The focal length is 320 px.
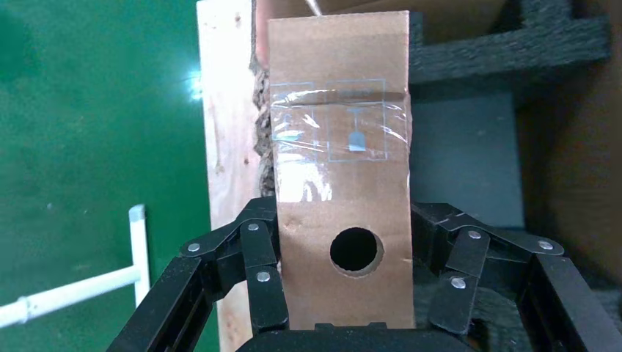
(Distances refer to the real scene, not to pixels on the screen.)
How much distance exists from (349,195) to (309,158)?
2.1cm

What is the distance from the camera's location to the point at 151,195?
552 millimetres

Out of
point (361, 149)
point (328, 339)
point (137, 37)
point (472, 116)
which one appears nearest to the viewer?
point (328, 339)

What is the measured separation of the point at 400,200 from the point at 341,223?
25 millimetres

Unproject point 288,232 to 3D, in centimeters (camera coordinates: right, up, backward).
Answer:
(-0.9, -2.1, -12.9)

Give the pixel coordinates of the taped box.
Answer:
(341, 147)

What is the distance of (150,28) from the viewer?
0.53 meters

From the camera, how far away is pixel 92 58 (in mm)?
565

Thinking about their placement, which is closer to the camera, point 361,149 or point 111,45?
point 361,149

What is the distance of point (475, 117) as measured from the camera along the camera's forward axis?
0.37 m

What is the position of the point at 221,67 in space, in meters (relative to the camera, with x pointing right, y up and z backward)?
(-0.127, 0.158, -0.445)

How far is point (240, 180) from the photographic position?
445mm

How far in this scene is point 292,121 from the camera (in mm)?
123

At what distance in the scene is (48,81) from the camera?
0.59 meters

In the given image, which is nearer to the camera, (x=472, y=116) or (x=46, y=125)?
(x=472, y=116)

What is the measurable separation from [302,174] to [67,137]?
653 mm

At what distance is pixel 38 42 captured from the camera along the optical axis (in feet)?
1.93

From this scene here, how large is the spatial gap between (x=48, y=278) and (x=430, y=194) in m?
0.73
